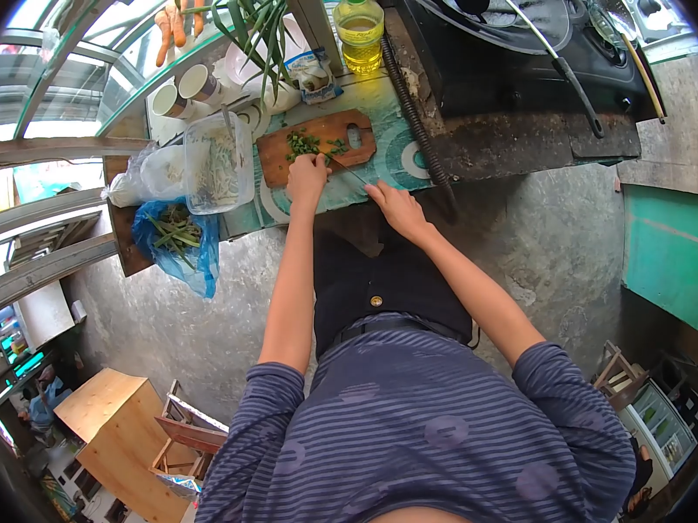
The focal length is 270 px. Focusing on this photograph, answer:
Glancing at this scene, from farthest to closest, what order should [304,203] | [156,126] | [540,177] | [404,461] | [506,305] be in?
[540,177] → [156,126] → [304,203] → [506,305] → [404,461]

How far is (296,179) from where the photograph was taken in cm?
40.7

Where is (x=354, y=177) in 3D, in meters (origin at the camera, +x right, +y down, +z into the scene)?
(0.011, -0.170, 0.523)

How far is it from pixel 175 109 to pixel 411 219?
51.8cm

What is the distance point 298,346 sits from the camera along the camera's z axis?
32.3cm

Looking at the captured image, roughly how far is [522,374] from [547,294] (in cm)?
169.6

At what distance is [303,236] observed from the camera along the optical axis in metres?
0.371

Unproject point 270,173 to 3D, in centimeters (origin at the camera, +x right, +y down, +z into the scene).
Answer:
(-15.8, -17.9, 50.7)

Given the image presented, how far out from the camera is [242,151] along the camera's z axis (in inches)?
17.74

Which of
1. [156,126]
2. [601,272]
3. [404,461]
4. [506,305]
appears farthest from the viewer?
[601,272]

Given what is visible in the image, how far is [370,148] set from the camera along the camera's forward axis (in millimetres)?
485

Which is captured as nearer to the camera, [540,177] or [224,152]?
[224,152]

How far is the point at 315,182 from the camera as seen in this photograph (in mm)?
399

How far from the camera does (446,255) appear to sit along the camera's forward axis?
379mm

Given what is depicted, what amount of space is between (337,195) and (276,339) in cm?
32.2

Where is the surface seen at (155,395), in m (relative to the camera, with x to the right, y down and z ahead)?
(-2.077, 1.449, 2.051)

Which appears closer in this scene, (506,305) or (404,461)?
(404,461)

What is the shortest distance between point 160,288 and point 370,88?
77.80 inches

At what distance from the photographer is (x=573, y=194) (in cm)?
126.5

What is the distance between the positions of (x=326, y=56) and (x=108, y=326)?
10.378 feet

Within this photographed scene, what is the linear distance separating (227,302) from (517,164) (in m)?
1.681

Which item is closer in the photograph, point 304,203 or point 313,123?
point 304,203

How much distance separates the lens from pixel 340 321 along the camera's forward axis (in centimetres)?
40.6
